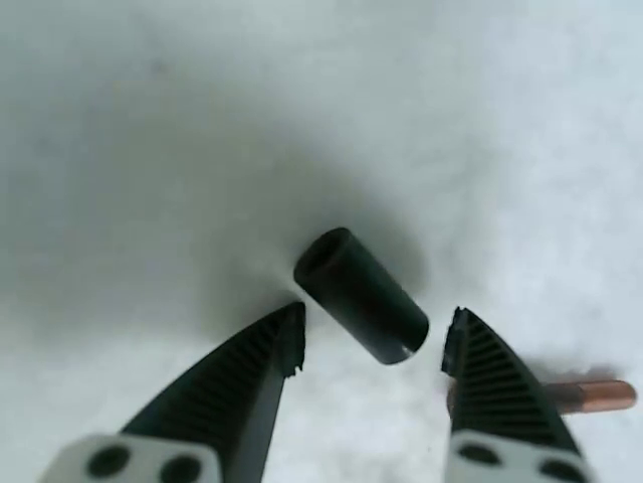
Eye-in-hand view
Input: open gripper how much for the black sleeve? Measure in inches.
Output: 0.8
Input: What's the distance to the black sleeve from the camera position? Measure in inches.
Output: 4.9
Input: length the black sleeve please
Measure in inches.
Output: 1.7
